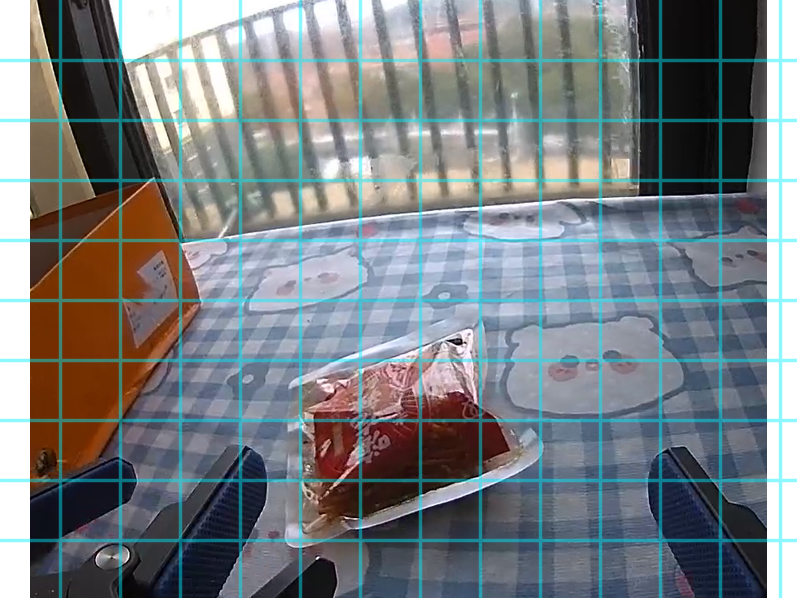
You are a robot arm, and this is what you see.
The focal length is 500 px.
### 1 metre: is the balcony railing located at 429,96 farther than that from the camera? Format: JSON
{"estimate": false}

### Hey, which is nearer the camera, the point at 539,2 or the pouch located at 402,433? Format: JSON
{"estimate": "pouch located at 402,433"}

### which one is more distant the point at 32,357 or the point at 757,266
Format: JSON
{"estimate": "point at 757,266"}

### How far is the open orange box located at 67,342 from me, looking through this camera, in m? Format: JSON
{"estimate_m": 0.254}

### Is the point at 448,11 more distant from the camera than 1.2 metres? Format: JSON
{"estimate": false}

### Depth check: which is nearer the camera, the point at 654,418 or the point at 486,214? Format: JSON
{"estimate": "point at 654,418"}

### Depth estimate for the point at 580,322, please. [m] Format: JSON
{"estimate_m": 0.291}

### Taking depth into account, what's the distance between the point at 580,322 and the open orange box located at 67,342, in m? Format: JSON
{"estimate_m": 0.314}

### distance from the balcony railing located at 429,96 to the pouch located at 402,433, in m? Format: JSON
{"estimate_m": 0.494}

